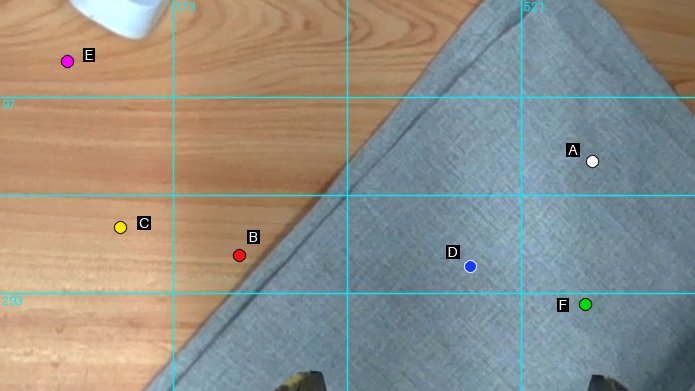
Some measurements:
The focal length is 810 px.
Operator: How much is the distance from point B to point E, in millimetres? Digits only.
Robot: 98
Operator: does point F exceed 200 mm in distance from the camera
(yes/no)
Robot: yes
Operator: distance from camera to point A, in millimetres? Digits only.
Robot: 376
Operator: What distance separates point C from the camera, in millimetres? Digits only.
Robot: 331
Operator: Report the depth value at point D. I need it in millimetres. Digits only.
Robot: 358
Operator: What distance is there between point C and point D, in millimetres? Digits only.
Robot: 147
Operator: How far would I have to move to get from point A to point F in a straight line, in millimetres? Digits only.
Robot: 68
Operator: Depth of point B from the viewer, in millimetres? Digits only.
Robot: 339
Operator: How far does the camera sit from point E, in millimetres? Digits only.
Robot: 333
